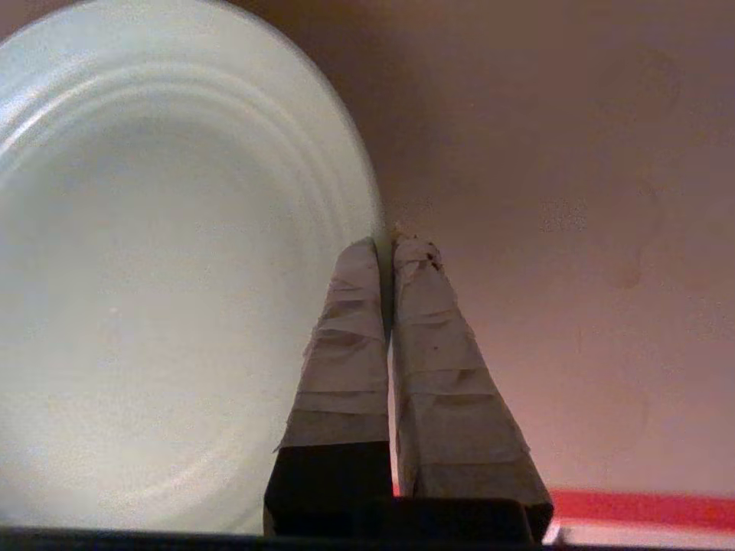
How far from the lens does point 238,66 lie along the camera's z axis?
0.162m

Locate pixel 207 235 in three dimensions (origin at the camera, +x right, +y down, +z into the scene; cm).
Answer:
(-5.7, -1.4, 17.4)

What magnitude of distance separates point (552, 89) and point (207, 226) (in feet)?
0.428

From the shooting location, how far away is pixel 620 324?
15.7cm

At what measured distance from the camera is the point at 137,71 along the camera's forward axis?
175 millimetres

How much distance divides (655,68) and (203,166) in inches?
6.30

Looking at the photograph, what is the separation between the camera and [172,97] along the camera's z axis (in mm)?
175

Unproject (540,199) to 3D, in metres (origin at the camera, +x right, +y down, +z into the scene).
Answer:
(0.058, -0.025, 0.168)

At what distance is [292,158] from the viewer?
16.0 cm

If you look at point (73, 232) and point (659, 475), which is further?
point (73, 232)

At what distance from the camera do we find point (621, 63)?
6.84 inches

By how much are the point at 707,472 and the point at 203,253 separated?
0.566 feet

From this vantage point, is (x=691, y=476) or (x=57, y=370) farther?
(x=57, y=370)

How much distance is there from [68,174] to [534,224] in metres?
0.174

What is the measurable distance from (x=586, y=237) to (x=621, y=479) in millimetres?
75

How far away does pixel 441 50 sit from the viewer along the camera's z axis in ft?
0.595

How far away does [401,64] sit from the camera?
0.182 metres

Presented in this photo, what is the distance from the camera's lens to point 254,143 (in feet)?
0.548

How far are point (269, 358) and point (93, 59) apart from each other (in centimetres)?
12.6

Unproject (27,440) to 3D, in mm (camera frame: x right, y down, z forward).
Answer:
(-127, 61, 176)
